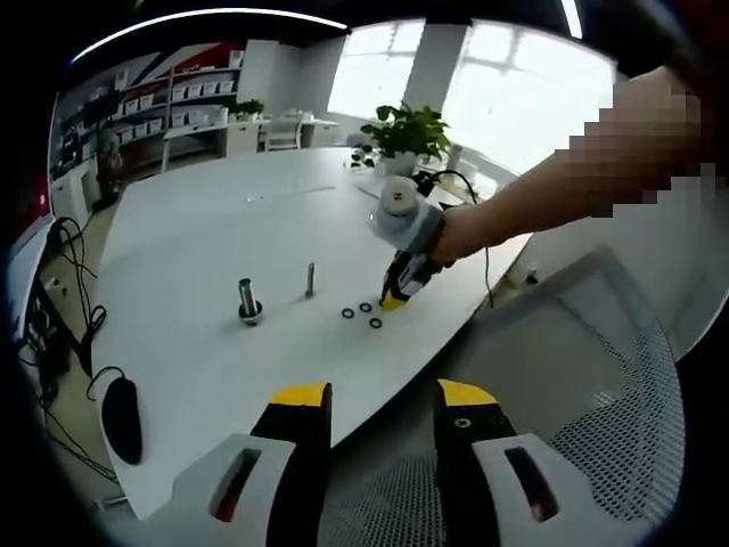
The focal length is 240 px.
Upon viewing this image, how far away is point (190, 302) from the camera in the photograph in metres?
0.290

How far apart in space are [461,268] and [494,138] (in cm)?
251.8

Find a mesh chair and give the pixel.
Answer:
[592, 376]

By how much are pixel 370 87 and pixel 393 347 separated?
4103 millimetres

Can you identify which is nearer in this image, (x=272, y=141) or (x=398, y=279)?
(x=398, y=279)

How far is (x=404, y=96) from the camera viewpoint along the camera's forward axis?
2.684 m

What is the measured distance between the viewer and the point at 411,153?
3.349 feet

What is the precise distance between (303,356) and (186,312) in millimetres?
201

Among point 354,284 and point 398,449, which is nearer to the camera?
point 398,449

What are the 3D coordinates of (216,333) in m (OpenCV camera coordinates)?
(-0.223, 0.080, 0.270)

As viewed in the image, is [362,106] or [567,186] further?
[362,106]

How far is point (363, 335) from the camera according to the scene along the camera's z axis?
0.336m

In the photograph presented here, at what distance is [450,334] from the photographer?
1.230ft

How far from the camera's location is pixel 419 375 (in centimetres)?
30.8

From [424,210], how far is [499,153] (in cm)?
273.1

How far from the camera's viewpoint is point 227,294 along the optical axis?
1.070 feet

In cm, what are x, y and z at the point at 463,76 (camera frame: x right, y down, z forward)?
(103.5, -242.9, 204.6)

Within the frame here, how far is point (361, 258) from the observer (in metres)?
0.484
